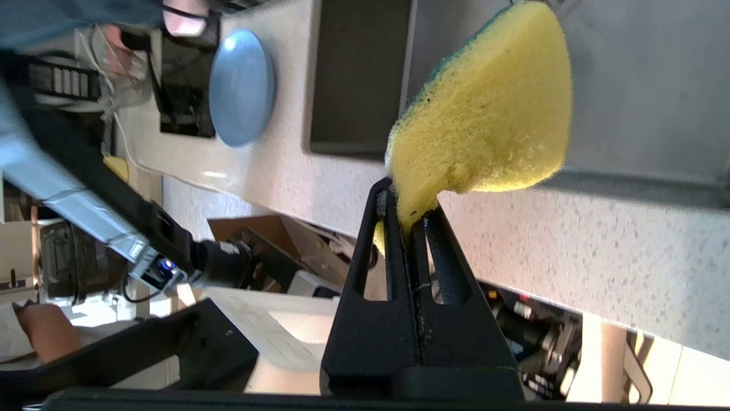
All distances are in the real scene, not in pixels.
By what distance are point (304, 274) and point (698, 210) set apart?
483 mm

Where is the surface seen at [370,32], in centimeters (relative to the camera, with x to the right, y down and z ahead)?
(0.8, -29.3, 63.2)

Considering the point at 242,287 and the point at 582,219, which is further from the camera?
the point at 242,287

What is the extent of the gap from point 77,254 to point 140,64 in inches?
23.41

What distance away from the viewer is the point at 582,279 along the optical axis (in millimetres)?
310

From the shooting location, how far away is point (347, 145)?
2.056 feet

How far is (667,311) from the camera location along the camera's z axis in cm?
27.1

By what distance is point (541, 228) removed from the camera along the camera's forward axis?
1.086ft

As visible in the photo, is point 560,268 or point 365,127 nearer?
point 560,268

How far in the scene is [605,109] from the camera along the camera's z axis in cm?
46.9

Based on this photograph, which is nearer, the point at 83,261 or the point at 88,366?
the point at 88,366

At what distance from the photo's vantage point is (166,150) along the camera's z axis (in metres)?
0.944

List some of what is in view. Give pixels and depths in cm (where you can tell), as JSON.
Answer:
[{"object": "grey-blue plate", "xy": [242, 86], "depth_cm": 66.1}, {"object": "yellow sponge", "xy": [490, 120]}]

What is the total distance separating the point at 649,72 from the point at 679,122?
0.226 feet

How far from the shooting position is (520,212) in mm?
343

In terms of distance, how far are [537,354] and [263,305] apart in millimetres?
858

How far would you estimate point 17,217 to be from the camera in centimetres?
112.6

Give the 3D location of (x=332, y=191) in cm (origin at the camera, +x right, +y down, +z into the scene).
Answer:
(-4.8, -1.7, 51.8)
